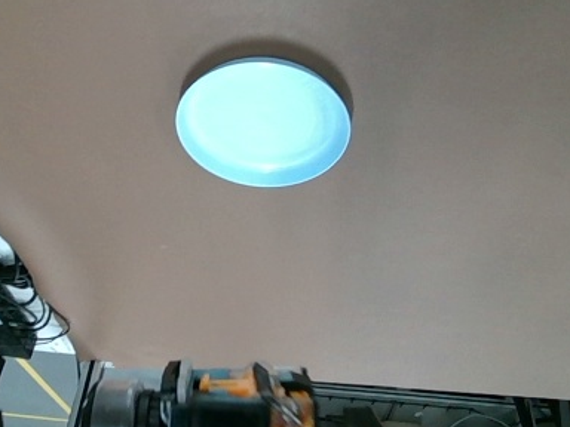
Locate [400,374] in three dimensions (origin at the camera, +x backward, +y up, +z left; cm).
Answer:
(-118.4, -32.2, -22.6)

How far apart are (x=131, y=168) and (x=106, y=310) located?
0.430 m

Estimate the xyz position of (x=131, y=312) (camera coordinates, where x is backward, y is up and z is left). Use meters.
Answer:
(-1.042, -0.183, 0.285)

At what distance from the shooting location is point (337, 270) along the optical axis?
0.886 m

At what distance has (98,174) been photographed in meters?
0.727

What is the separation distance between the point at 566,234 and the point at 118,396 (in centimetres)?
68.8

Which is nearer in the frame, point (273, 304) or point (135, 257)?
point (135, 257)

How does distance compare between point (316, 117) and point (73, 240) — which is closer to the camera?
point (316, 117)

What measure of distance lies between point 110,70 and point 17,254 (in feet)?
1.501

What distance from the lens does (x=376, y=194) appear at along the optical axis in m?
0.738

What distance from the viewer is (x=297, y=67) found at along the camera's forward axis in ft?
1.867

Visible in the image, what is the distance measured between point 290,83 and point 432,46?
0.457 feet

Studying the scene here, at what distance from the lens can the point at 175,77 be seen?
23.45 inches

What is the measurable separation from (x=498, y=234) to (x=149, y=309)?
0.592 metres

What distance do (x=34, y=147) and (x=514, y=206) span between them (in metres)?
0.600

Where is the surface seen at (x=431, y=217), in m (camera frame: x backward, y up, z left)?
(-0.769, -0.005, -0.186)

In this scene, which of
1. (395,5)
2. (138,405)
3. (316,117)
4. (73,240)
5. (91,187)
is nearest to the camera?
(138,405)

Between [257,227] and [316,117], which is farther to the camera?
[257,227]

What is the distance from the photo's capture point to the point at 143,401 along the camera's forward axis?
0.256 meters

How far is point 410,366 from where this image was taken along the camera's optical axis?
45.41 inches

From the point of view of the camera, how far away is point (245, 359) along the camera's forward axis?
1.177 meters

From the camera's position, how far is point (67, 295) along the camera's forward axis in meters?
1.003

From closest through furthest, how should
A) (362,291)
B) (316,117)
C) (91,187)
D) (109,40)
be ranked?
(109,40)
(316,117)
(91,187)
(362,291)
